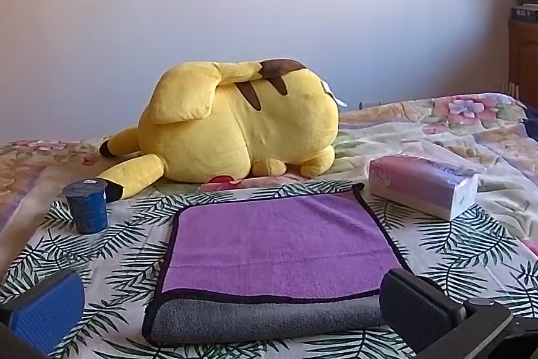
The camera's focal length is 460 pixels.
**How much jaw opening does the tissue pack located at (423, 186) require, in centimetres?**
about 7.6 centimetres

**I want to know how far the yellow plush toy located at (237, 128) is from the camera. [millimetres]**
about 849 millimetres

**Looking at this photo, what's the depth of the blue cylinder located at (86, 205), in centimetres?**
about 63.5 centimetres

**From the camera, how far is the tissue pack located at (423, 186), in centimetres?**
about 62.3 centimetres

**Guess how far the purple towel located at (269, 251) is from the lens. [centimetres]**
about 56.9 centimetres

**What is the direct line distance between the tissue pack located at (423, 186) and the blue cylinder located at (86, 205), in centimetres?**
about 48.4 centimetres

